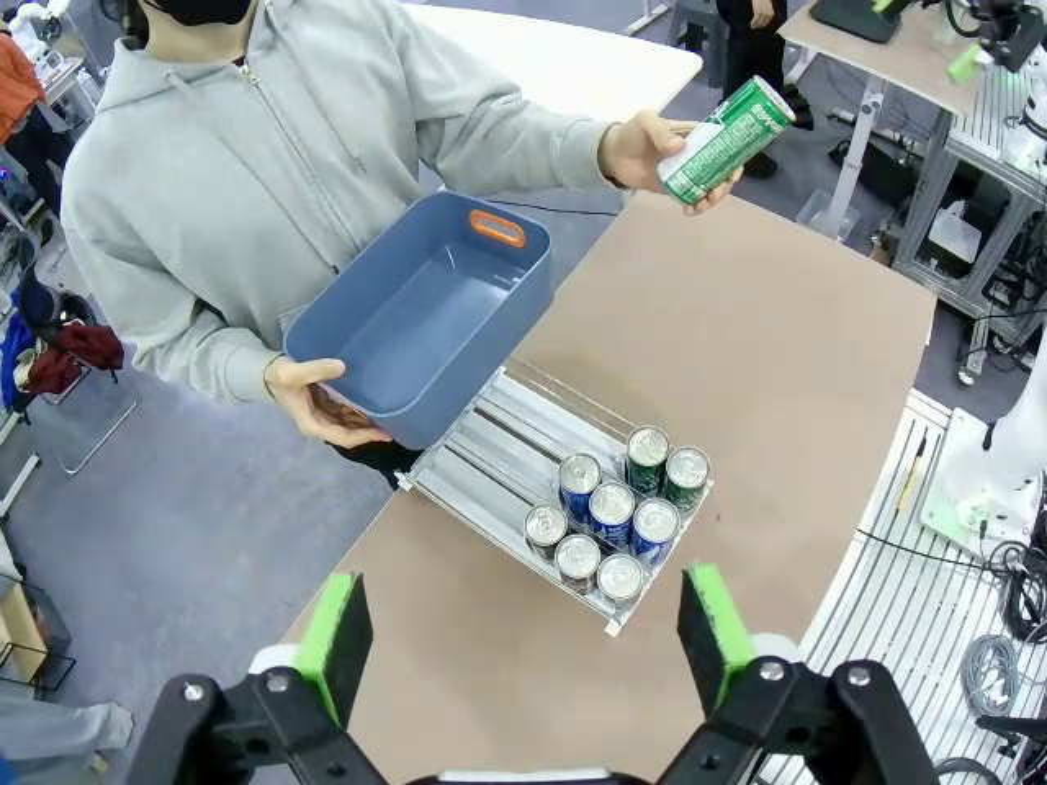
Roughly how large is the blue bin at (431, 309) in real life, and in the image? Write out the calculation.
True size ≈ 28.7 cm
Edge pixels: (349, 402), (506, 213)
Size in pixels = sqrt((506 - 349)^2 + (402 - 213)^2) = 246 px
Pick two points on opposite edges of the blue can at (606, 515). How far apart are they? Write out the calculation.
True size ≈ 4.6 cm
Edge pixels: (591, 515), (632, 515)
Size in pixels = 632 - 591 = 41 px
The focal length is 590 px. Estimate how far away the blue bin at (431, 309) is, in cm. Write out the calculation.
Distance from the camera = focal length * true size / size in pixels = 590 * 28.7 / 246 = 68.8 cm
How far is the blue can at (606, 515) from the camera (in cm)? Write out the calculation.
Distance from the camera = focal length * true size / size in pixels = 590 * 4.6 / 41 = 66.2 cm
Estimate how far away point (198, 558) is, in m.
1.780
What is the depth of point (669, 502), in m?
0.713
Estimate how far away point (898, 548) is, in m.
0.818
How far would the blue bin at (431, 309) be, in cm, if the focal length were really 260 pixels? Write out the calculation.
Distance from the camera = focal length * true size / size in pixels = 260 * 28.7 / 246 = 30.3 cm
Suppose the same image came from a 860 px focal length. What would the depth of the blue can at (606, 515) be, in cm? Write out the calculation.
Distance from the camera = focal length * true size / size in pixels = 860 * 4.6 / 41 = 96.5 cm
